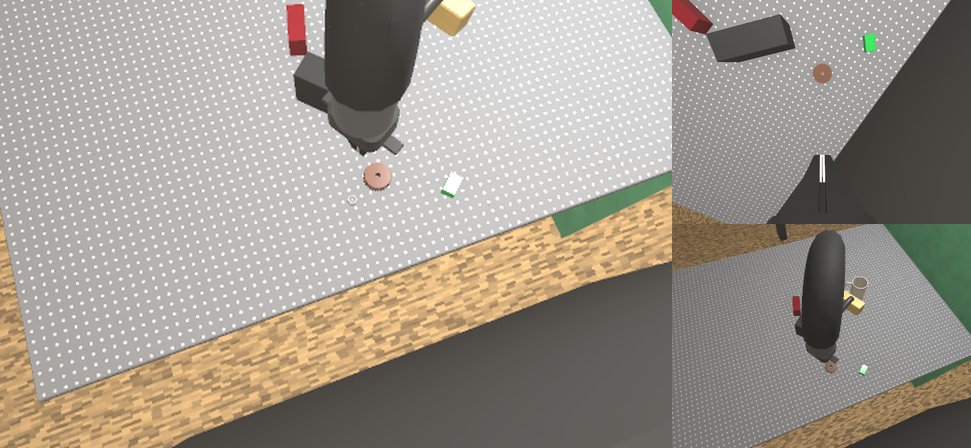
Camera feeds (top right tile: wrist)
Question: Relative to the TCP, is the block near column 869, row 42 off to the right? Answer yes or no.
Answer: Yes

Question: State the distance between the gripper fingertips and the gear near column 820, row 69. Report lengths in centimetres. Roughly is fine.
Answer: 26 cm

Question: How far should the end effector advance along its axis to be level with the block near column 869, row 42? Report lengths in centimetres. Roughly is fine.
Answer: 25 cm

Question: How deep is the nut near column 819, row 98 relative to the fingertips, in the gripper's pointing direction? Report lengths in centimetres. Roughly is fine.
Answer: 26 cm

